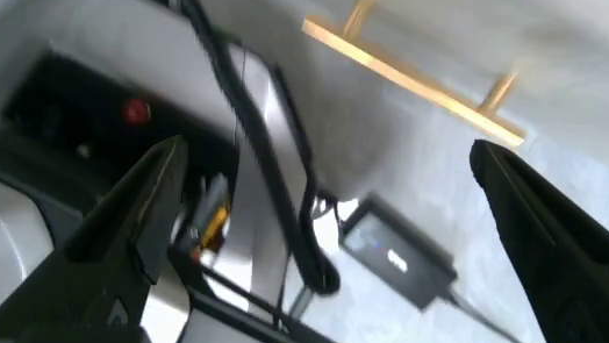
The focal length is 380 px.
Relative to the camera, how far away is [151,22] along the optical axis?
1.454 feet

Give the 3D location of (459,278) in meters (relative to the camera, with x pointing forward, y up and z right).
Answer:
(0.763, -0.214, 0.311)

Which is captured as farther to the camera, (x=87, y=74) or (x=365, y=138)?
(x=365, y=138)

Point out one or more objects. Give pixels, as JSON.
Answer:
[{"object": "gold drawer handle", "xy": [408, 76]}]

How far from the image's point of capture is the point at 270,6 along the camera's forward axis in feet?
2.136

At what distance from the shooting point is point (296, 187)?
48.3cm

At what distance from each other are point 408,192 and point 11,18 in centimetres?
66.8

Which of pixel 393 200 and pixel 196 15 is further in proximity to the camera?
pixel 393 200

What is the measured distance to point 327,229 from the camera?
751mm

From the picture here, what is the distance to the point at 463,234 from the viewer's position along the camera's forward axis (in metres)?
0.739

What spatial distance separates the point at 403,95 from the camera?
2.229ft

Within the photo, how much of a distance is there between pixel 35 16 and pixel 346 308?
729mm

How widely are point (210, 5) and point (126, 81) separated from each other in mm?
276

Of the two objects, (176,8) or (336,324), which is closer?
(176,8)

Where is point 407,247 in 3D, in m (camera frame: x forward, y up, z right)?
(0.711, -0.140, 0.192)

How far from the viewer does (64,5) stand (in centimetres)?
44.9

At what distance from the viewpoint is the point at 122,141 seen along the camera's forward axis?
496mm

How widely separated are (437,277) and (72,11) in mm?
711
